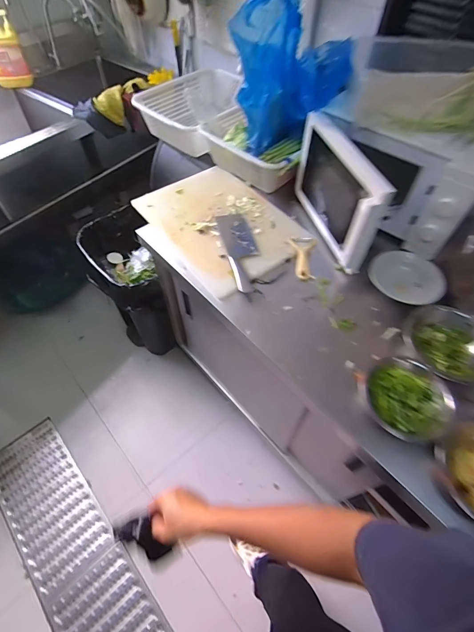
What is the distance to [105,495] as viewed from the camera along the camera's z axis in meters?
1.268

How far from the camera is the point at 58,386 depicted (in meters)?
1.514

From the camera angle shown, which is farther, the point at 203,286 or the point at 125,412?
the point at 125,412

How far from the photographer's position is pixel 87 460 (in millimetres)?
1343

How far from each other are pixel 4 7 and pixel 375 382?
2027 mm

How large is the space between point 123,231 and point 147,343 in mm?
516

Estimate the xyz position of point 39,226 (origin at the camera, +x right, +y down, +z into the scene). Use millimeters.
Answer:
(-1168, -528, 1957)

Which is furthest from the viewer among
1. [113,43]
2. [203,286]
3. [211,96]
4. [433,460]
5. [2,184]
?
[113,43]

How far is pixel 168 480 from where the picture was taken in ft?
4.305

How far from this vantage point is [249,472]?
1313 mm

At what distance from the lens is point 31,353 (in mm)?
1618

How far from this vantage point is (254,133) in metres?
0.991

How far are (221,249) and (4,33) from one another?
4.783ft

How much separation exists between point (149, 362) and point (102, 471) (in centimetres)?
49.7

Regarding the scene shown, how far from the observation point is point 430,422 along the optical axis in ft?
2.043

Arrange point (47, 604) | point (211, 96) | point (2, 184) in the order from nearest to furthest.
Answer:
1. point (47, 604)
2. point (2, 184)
3. point (211, 96)

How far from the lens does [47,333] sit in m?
1.689

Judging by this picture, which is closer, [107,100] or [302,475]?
[302,475]

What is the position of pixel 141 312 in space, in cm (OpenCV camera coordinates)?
(-37.4, -1.5, 129.6)

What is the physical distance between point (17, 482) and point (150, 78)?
6.134ft

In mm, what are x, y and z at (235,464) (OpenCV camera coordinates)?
(-4, 600, 1336)

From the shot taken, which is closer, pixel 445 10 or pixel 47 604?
pixel 445 10

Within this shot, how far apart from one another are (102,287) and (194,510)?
0.999 meters
